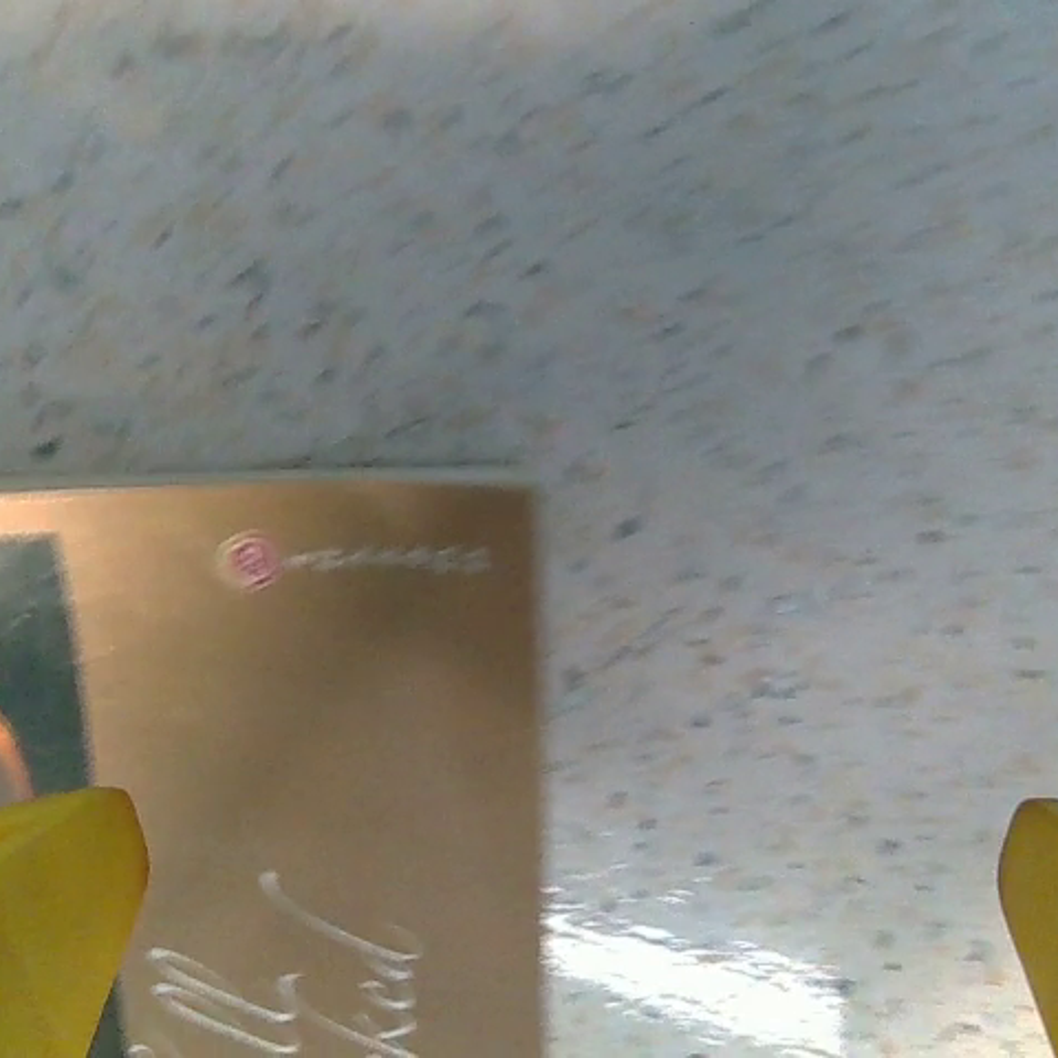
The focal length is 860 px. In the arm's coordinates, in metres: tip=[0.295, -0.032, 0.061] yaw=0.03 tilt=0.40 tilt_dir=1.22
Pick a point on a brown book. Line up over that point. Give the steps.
Brown book: pixel (338, 750)
Going straight down, the gripper lands at: (534, 732)
Error right in the image ≈ -0.028 m
Error up in the image ≈ -0.001 m
Image right, in the arm's axes = (cos(yaw), sin(yaw)) = (cos(0.03), sin(0.03)) = (1.000, 0.030)
Image up, in the arm's axes = (-sin(yaw), cos(yaw)) = (-0.030, 1.000)
Move = error right · image right + error up · image up = -0.028 · (1.000, 0.030) + (-0.001) · (-0.030, 1.000) = (-0.028, -0.002) m
Goal = tip + move = (0.295, -0.032) + (-0.028, -0.002) = (0.267, -0.034) m
Length of the move = √((-0.028)² + (-0.002)²) = 0.028 m
Already lined up (within 0.02 m)? 0.028 ≥ 0.02, so no
